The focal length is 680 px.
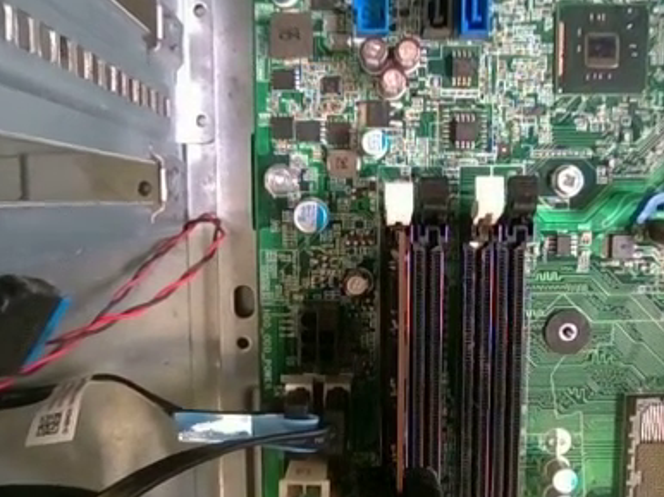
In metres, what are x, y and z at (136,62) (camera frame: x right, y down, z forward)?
(-0.040, -0.038, 0.142)

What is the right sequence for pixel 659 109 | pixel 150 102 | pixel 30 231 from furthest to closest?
pixel 659 109, pixel 150 102, pixel 30 231

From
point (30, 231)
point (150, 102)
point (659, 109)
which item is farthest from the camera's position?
point (659, 109)

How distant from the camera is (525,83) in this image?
0.170 metres

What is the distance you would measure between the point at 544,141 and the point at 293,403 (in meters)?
0.091

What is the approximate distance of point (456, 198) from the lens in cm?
17.0

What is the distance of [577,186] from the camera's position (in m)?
0.170

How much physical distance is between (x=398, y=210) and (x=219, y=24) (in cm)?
7.2

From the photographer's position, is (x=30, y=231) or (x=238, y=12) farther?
(x=238, y=12)

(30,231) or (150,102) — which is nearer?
(30,231)

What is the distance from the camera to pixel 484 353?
16.9 centimetres

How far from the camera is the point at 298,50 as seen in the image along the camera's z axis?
169mm

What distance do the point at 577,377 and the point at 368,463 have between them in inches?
2.32

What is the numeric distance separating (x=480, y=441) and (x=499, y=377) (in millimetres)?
17

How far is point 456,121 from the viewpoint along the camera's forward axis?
170 millimetres

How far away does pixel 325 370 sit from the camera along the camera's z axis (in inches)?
6.81

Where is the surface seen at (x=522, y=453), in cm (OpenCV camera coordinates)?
(5.0, 5.4, 17.7)

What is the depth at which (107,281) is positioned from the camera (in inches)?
7.25

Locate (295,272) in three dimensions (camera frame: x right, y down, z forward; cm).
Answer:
(-0.9, 0.6, 17.4)

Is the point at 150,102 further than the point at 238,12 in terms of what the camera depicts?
No

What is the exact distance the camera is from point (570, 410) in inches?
6.92

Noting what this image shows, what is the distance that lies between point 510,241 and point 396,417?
2.00 inches

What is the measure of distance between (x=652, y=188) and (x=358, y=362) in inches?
3.43
